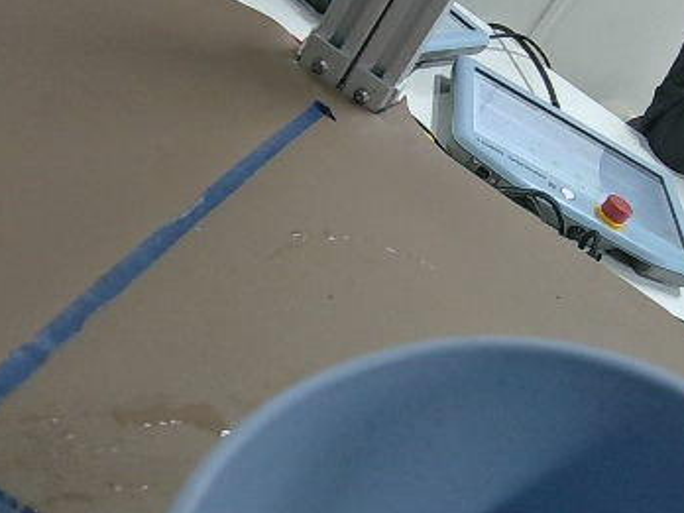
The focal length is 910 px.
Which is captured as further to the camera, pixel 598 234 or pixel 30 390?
pixel 598 234

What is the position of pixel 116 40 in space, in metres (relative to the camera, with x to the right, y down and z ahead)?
(-0.122, -0.118, 0.502)

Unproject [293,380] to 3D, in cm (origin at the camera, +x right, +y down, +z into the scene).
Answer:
(-1.9, 5.1, 37.4)

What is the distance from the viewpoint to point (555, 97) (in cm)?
108.8

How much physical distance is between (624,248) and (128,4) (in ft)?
1.703

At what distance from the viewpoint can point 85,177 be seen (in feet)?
1.323

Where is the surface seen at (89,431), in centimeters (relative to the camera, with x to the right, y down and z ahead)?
(-8.3, 5.8, 30.7)

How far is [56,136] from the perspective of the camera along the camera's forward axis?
0.414 meters

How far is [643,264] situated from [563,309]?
1.203ft

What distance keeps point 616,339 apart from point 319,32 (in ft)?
0.867

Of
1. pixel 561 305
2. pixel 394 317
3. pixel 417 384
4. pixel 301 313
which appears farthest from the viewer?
pixel 561 305

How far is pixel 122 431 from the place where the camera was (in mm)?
314

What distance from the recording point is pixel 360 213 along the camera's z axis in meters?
0.496

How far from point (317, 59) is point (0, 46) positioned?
0.200 metres

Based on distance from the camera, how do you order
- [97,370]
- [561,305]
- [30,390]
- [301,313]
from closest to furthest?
[30,390] < [97,370] < [301,313] < [561,305]

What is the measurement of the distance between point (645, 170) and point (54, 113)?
77.0 centimetres

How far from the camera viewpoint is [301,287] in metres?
0.422

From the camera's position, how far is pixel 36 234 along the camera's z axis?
36.2 centimetres

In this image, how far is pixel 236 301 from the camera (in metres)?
0.393

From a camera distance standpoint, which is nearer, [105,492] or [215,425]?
[105,492]

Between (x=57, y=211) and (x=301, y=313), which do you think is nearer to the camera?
(x=57, y=211)

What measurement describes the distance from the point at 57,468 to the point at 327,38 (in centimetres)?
35.2

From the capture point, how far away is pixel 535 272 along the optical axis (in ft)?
1.811
